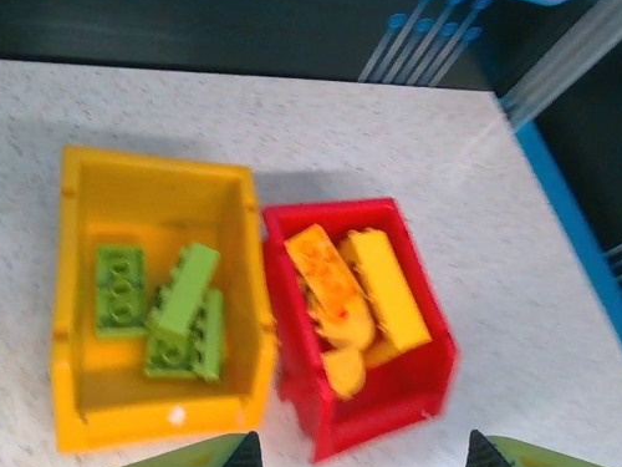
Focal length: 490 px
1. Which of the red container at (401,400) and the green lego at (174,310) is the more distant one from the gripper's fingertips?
The red container.
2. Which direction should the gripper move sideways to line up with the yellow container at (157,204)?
Left.
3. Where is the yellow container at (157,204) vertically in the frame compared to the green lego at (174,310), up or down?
Up.
